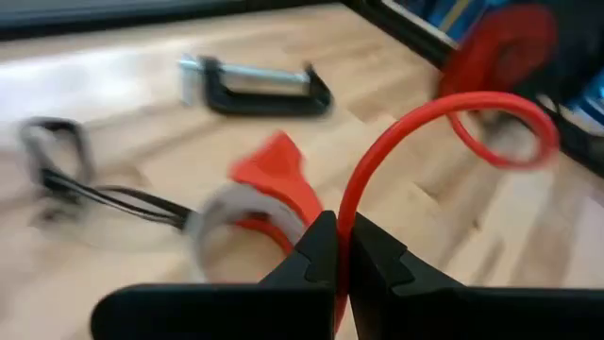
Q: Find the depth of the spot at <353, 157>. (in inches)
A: 13.3 in
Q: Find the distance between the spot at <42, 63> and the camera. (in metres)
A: 0.300 m
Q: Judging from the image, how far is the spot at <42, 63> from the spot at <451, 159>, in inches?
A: 18.3 in
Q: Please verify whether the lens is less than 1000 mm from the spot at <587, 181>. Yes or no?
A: yes
